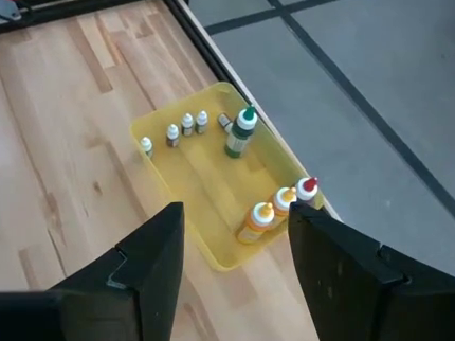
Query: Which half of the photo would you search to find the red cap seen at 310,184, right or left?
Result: Right.
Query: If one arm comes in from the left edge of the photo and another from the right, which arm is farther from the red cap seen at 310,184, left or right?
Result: Left.
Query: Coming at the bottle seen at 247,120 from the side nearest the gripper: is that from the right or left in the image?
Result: Left.
